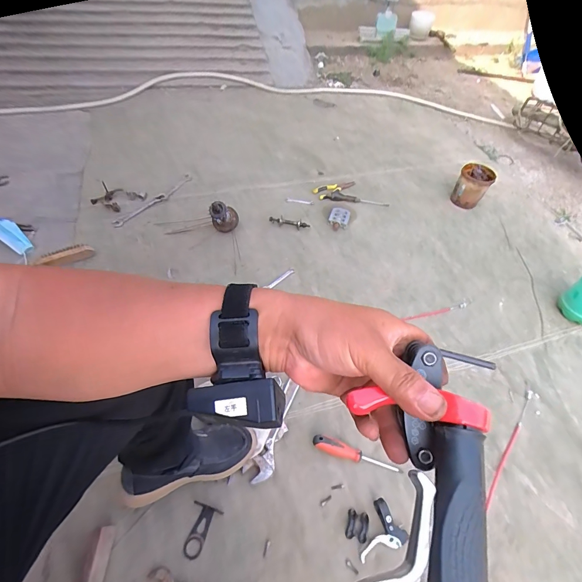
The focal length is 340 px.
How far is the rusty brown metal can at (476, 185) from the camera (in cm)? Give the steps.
Opposite edges: (482, 164), (464, 209)
Actual span ~ 18.2 cm
Apparent span = sqrt((482 - 464)**2 + (209 - 164)**2) = 48 px
Distance = focal length * actual span / apparent span = 340 * 18.2 / 48 = 128.9 cm
